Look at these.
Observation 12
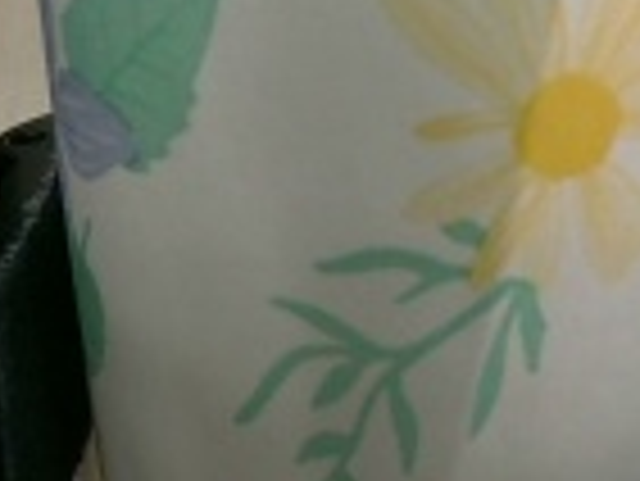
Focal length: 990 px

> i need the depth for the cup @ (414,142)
The depth is 0.064 m.
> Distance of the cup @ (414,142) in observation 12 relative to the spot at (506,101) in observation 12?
0.006 m or so.
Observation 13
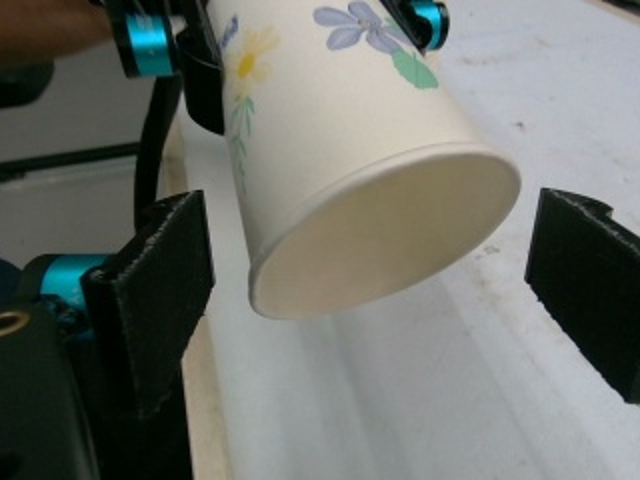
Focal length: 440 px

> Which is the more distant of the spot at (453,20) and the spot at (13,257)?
My answer is the spot at (13,257).
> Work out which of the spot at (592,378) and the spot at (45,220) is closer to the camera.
It looks like the spot at (592,378) is nearer.
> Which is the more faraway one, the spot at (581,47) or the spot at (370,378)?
The spot at (581,47), it's more distant.
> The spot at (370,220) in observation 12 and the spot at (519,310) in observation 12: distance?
That's roughly 0.013 m.
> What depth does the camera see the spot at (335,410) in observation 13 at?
That's 0.188 m.
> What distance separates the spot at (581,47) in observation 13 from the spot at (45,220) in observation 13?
That's roughly 1.229 m.
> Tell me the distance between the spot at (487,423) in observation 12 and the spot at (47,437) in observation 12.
They're about 0.038 m apart.
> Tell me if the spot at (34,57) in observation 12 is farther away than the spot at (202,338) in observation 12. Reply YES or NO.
YES
